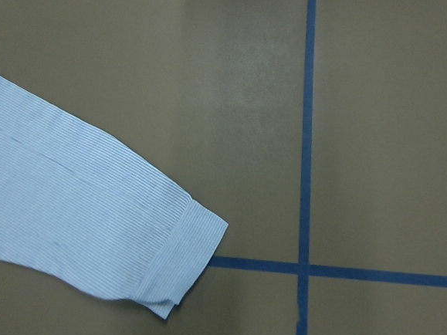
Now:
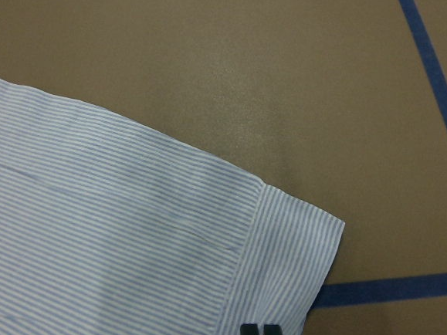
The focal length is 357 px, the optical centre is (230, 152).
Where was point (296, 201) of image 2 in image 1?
[205, 210]
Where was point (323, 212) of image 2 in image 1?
[218, 217]
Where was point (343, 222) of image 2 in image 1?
[227, 224]
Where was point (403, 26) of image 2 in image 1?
[298, 116]
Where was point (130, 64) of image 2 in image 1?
[133, 111]
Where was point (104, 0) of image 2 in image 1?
[124, 63]
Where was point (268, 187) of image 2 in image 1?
[193, 201]
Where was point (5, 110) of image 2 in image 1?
[59, 128]
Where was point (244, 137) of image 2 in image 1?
[188, 169]
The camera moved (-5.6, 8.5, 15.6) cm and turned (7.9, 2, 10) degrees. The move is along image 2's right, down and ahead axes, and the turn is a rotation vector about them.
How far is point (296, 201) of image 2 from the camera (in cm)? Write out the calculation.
Match in image 1: (205, 210)
Lens distortion: small
Corrected for the turn = (205, 210) rotated by (-7.9, -2, -10) degrees = (207, 267)
Disparity in x = 207 - 296 = -89 px
Pixels from centre = 207 - 230 = -23 px
Depth = (focal length * move right - pixels from centre * move ahead) / disparity = (357 * (-5.6) - (-23) * 15.6) / (-89) = (-1999.2 - (-358.8)) / (-89) = -1640.4 / (-89) = 18.4 cm
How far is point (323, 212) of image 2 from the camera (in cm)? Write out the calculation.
Match in image 1: (218, 217)
Lens distortion: small
Corrected for the turn = (218, 217) rotated by (-7.9, -2, -10) degrees = (221, 272)
Disparity in x = 221 - 323 = -102 px
Pixels from centre = 221 - 230 = -9 px
Depth = (focal length * move right - pixels from centre * move ahead) / disparity = (357 * (-5.6) - (-9) * 15.6) / (-102) = (-1999.2 - (-140.4)) / (-102) = -1858.8 / (-102) = 18.2 cm
